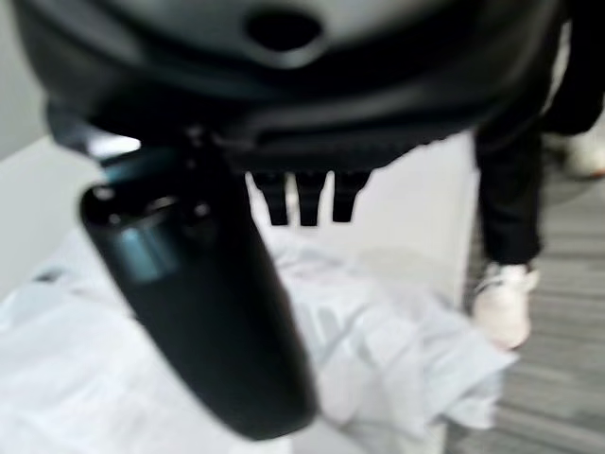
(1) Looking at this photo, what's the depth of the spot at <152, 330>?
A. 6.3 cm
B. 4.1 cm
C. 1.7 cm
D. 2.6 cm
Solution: A. 6.3 cm
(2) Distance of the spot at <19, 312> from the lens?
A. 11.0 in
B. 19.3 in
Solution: A. 11.0 in
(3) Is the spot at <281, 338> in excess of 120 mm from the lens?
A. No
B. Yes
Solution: A. No
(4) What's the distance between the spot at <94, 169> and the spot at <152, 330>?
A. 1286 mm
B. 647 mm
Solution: B. 647 mm
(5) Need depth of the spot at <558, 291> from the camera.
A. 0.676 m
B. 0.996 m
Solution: A. 0.676 m
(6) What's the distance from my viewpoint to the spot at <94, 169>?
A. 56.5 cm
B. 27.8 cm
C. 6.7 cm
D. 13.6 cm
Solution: A. 56.5 cm
